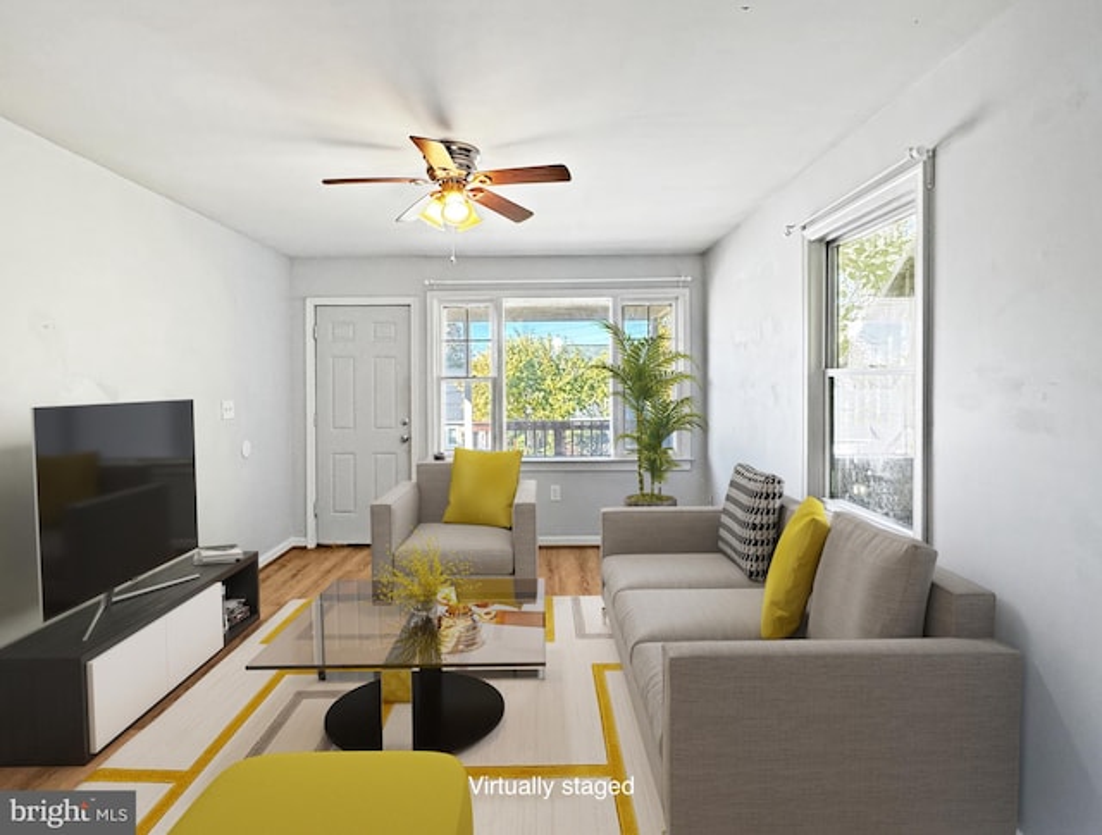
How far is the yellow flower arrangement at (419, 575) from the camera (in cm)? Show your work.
Opposite edges: (375, 575), (466, 575)
Real span ~ 33.5 cm
Span in the image = 466 - 375 = 91 px
Focal length ~ 720 px
Distance = focal length * real span / span in the image = 720 * 33.5 / 91 = 265.1 cm
